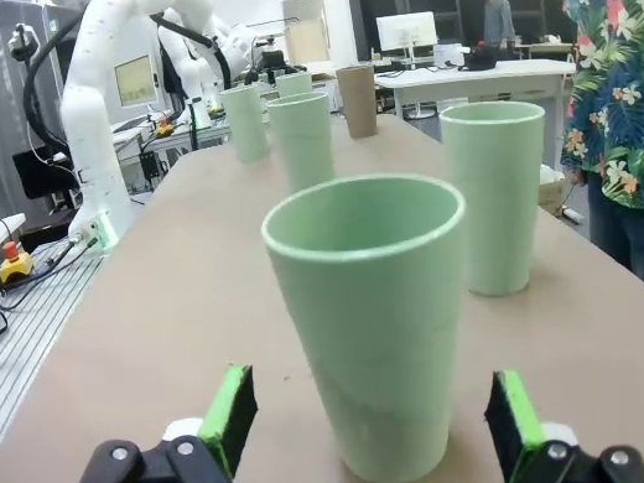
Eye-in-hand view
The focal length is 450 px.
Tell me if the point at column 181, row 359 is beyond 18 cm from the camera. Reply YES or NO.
YES.

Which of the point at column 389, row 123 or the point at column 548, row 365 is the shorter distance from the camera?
The point at column 548, row 365 is nearer the lens.

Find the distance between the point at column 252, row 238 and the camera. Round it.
The camera is 60 cm from the point at column 252, row 238.

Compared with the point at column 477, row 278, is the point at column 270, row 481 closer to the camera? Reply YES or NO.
YES.

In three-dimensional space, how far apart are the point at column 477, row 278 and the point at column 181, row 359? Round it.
28 cm or so.

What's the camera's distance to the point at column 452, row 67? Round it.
Maybe 221 cm.

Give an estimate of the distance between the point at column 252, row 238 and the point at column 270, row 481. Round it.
Somewhere around 38 cm.

